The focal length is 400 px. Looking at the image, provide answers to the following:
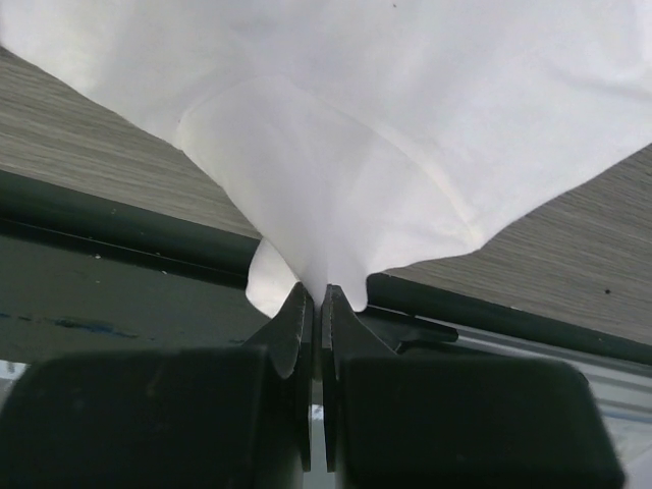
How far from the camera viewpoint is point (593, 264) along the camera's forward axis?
0.928 ft

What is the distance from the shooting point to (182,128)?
0.617ft

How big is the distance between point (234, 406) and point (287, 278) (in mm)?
188

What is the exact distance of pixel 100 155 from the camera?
19.4 cm

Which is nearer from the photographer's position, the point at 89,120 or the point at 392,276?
the point at 89,120

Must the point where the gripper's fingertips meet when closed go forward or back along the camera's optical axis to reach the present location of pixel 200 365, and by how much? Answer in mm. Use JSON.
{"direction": "back", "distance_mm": 115}

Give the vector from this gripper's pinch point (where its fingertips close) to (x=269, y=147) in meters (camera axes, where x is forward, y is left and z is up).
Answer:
(0.042, 0.025, 0.064)

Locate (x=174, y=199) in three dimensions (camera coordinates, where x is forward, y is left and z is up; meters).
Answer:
(0.213, 0.082, 0.024)

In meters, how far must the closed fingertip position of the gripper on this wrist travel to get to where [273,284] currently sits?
0.089

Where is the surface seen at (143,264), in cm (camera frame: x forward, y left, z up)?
(23.6, 10.9, -1.2)

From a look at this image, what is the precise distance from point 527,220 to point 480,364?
0.246 meters

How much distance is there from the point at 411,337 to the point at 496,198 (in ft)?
0.418

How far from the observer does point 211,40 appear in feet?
0.548

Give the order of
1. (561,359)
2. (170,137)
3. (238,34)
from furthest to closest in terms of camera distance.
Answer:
(561,359) → (170,137) → (238,34)

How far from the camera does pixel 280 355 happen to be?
7.9 cm

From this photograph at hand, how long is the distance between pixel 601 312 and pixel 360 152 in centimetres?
25.4

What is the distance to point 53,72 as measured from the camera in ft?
0.558

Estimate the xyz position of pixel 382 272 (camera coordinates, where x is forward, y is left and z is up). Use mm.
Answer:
(264, -36, -19)

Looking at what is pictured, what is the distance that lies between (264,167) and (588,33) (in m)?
0.166

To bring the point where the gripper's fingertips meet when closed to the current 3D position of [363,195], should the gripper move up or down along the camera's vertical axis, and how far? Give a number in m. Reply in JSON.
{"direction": "up", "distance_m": 0.045}

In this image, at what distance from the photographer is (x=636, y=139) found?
22.1 centimetres

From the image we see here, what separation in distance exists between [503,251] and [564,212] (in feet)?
0.143

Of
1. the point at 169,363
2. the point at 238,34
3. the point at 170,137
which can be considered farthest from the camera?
the point at 170,137

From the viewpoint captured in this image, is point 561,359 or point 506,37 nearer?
point 506,37

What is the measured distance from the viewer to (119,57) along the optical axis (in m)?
0.168

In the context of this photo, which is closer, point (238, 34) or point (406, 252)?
point (238, 34)

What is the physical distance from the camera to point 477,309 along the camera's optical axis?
0.303 metres
